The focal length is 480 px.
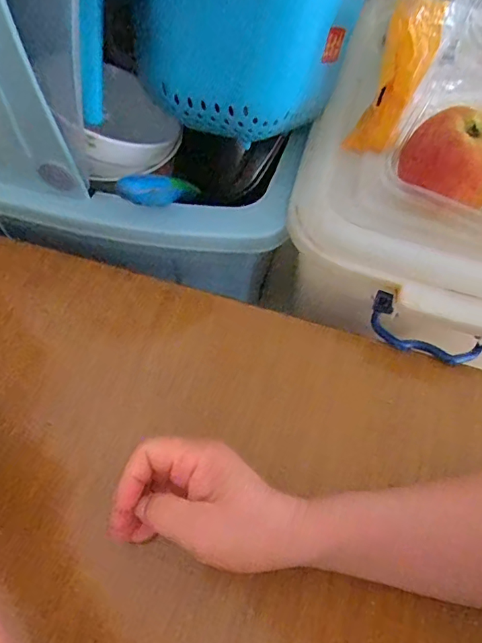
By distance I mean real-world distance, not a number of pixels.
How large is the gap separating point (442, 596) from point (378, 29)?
0.49m

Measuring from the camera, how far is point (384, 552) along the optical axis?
29.1 centimetres

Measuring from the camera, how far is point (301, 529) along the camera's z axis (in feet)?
0.92

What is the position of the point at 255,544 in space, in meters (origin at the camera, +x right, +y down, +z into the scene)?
(0.008, 0.128, 0.270)

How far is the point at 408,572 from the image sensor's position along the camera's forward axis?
0.962 ft

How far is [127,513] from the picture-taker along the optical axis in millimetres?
289

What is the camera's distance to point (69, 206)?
15.73 inches

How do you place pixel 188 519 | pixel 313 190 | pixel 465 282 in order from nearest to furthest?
pixel 188 519
pixel 465 282
pixel 313 190

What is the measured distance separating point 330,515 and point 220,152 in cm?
36.4

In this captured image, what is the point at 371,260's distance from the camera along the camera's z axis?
0.36 meters

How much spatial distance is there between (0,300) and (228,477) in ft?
0.93

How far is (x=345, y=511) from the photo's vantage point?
0.29 m

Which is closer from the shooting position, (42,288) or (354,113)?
(42,288)

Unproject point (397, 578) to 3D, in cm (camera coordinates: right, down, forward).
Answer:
(9.9, 16.2, 29.6)

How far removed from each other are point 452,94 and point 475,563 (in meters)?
0.34

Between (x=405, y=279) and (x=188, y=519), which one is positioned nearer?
(x=188, y=519)

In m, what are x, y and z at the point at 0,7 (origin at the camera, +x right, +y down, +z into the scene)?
(-0.137, -0.179, 0.284)

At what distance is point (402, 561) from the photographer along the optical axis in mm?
292

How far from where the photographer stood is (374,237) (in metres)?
0.35

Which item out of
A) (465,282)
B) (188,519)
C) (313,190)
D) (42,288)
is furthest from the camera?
(42,288)

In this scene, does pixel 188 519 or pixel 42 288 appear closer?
pixel 188 519

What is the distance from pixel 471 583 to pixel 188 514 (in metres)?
0.18

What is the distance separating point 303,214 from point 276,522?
0.752 ft
